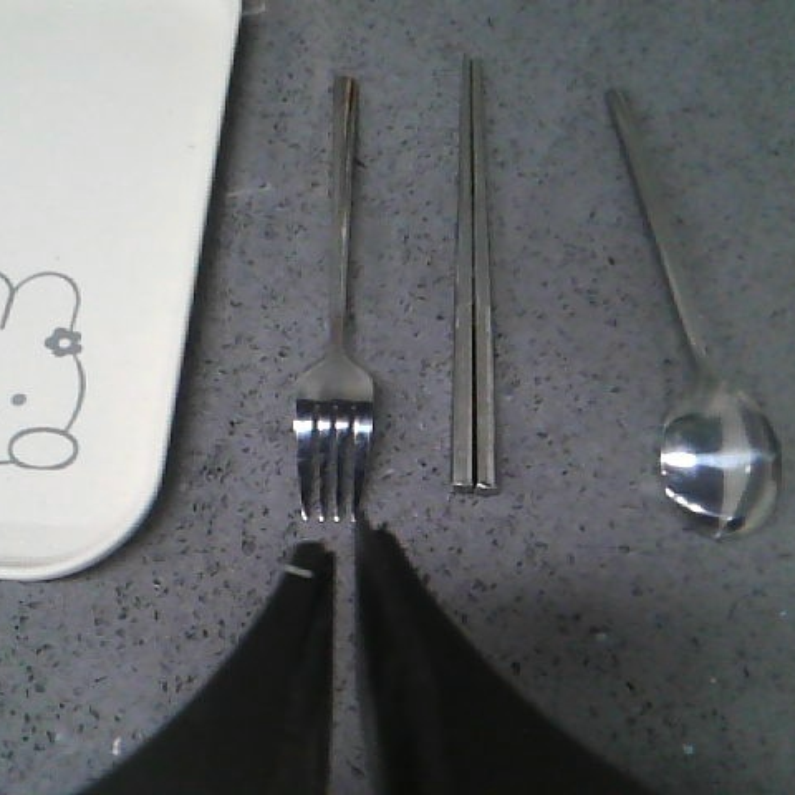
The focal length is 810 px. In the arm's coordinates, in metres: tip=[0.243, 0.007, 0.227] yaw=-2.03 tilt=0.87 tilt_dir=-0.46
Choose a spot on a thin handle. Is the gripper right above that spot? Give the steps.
Thin handle: at (656, 207)
Where the gripper would land: (354, 713)
Gap right in the picture ~ 0.115 m
Gap up in the picture ~ 0.169 m
Picture right, in the arm's axes = (cos(yaw), sin(yaw)) = (cos(-2.03), sin(-2.03)) = (-0.443, -0.896)
Picture up, in the arm's axes = (-sin(yaw), cos(yaw)) = (0.896, -0.443)
Move = gap right * picture right + gap up * picture up = 0.115 * (-0.443, -0.896) + 0.169 * (0.896, -0.443) = (0.100, -0.178) m
New position = tip + move = (0.243, 0.007) + (0.100, -0.178) = (0.343, -0.171) m
Length of the move = sqrt(0.100**2 + (-0.178)**2) = 0.204 m
Lined up (within 0.02 m)? 0.204 >= 0.02, so no
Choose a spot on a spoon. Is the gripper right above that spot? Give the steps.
Spoon: at (719, 456)
Where the gripper would land: (354, 713)
Gap right in the picture ~ 0.115 m
Gap up in the picture ~ 0.072 m
Picture right, in the arm's axes = (cos(yaw), sin(yaw)) = (cos(-2.03), sin(-2.03)) = (-0.443, -0.896)
Picture up, in the arm's axes = (-sin(yaw), cos(yaw)) = (0.896, -0.443)
Move = gap right * picture right + gap up * picture up = 0.115 * (-0.443, -0.896) + 0.072 * (0.896, -0.443) = (0.014, -0.135) m
New position = tip + move = (0.243, 0.007) + (0.014, -0.135) = (0.257, -0.128) m
Length of the move = sqrt(0.014**2 + (-0.135)**2) = 0.136 m
Lined up (within 0.02 m)? 0.136 >= 0.02, so no
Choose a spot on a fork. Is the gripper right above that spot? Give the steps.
Fork: at (335, 390)
Where the gripper would land: (354, 713)
Gap right in the picture ~ -0.003 m
Gap up in the picture ~ 0.091 m
Picture right, in the arm's axes = (cos(yaw), sin(yaw)) = (cos(-2.03), sin(-2.03)) = (-0.443, -0.896)
Picture up, in the arm's axes = (-sin(yaw), cos(yaw)) = (0.896, -0.443)
Move = gap right * picture right + gap up * picture up = -0.003 * (-0.443, -0.896) + 0.091 * (0.896, -0.443) = (0.083, -0.038) m
New position = tip + move = (0.243, 0.007) + (0.083, -0.038) = (0.326, -0.031) m
Length of the move = sqrt(0.083**2 + (-0.038)**2) = 0.091 m
Lined up (within 0.02 m)? 0.091 >= 0.02, so no
